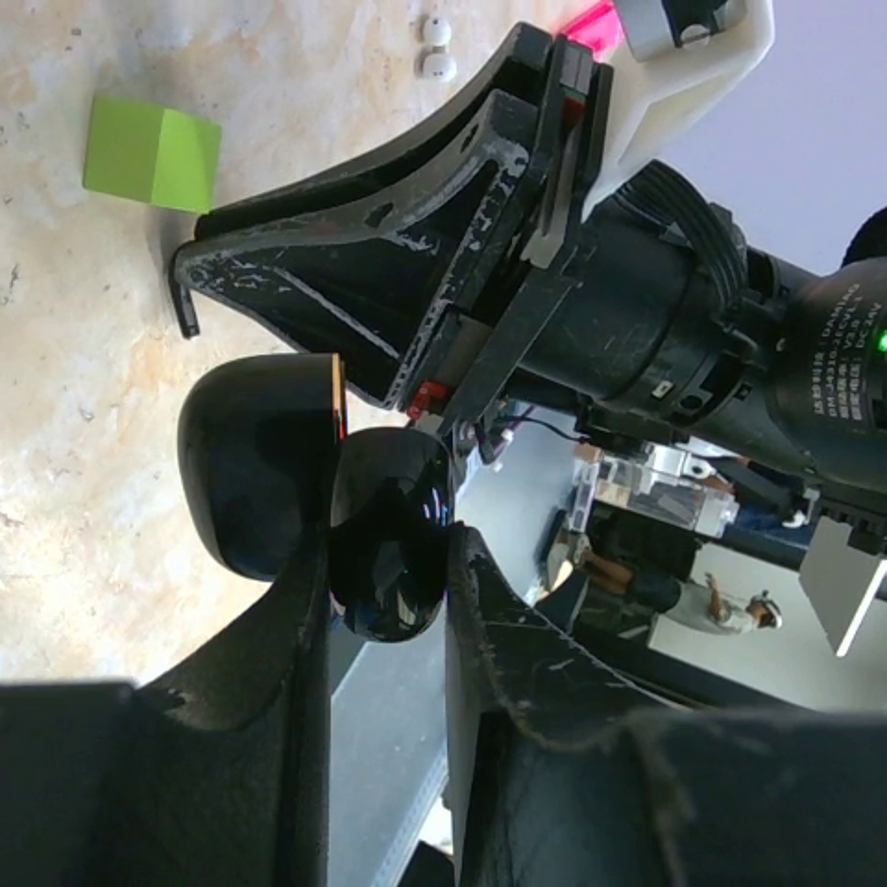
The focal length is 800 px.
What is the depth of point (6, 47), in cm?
18.9
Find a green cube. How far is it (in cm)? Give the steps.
Location: (150, 161)
Opposite edges: (88, 144), (216, 164)
Size in the image = √((216 - 88)² + (164 - 144)²) = 130 px
Real size ≈ 3.4 cm
Depth = focal length × real size / size in the image = 800 × 3.4 / 130 = 20.9 cm
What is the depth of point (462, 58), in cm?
40.8
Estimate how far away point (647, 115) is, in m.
0.175
